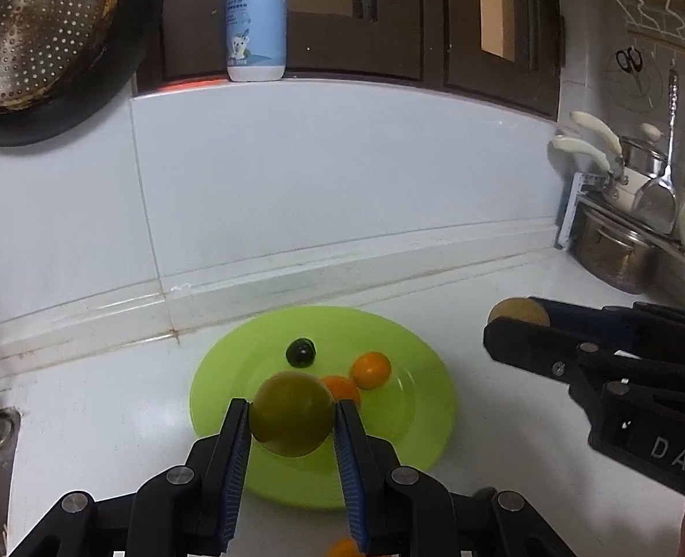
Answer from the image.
- the spot at (334, 161) ↔ the spot at (410, 135) distance (meters): 0.104
- nearest to cam (the spot at (324, 471)|the spot at (334, 161)): spot at (324, 471)
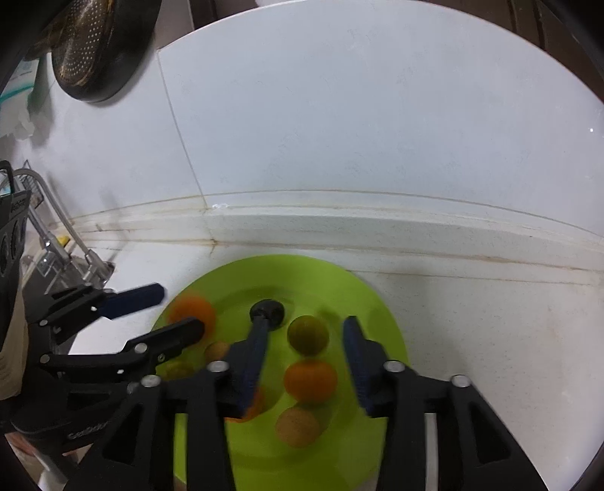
- the spot at (234, 286) ↔ the spot at (162, 134) distance (meters): 0.185
- nearest to cam (the spot at (345, 114)|the spot at (262, 279)): spot at (345, 114)
